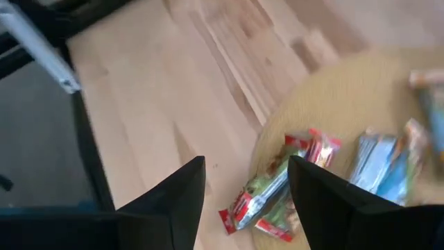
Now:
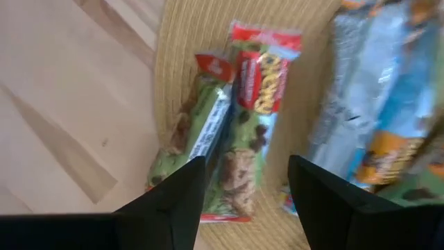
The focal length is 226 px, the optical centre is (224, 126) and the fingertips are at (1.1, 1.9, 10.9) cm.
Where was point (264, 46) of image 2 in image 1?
[323, 139]
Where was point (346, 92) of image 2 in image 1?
[362, 171]
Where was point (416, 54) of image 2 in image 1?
[398, 163]
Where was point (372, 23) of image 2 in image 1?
[378, 144]
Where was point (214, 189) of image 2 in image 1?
[278, 206]
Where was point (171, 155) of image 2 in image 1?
[263, 178]
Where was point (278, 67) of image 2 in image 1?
[329, 150]
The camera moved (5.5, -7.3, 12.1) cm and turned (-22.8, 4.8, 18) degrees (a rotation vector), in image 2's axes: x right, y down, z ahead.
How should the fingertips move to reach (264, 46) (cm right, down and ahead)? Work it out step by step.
Match in image 1: (323, 139)
Lens distortion: small, but the parallax is too slight for a reliable depth
Depth ≈ 12.8 cm
Right of the camera = (x − centre x) × depth ÷ focal length = (264 − 224) × 12.8 ÷ 226 = 2.3 cm
Down from the camera = (y − centre y) × depth ÷ focal length = (46 − 126) × 12.8 ÷ 226 = -4.5 cm
From the fingertips = (right, down, depth) − fingertips = (2.3, -4.5, 12.8) − (1.1, 1.9, 10.9) = (1.2, -6.4, 1.9) cm
Would closing now pinch that exact spot? no
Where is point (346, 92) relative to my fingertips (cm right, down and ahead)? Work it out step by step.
Match in image 1: (362, 171)
Lens distortion: small
Corrected for the turn = (362, 171) rotated by (22.8, -4.8, -18) degrees = (335, 39)
Parallax in y = 39 − 92 = -53 px
Pixels from centre = 39 − 126 = -87 px
Depth = (focal length × move down − pixels from centre × move ahead) ÷ parallax = (226 × (-7.3) − (-87) × 12.1) ÷ (-53) = (-1649.8 − (-1052.7)) ÷ (-53) = -597.1 ÷ (-53) = 11.3 cm
Right of the camera = (x − centre x) × depth ÷ focal length = (346 − 224) × 11.3 ÷ 226 = 6.1 cm
Down from the camera = (y − centre y) × depth ÷ focal length = (92 − 126) × 11.3 ÷ 226 = -1.7 cm
From the fingertips = (right, down, depth) − fingertips = (6.1, -1.7, 11.3) − (1.1, 1.9, 10.9) = (5.0, -3.6, 0.4) cm
Would closing now pinch that exact spot? no
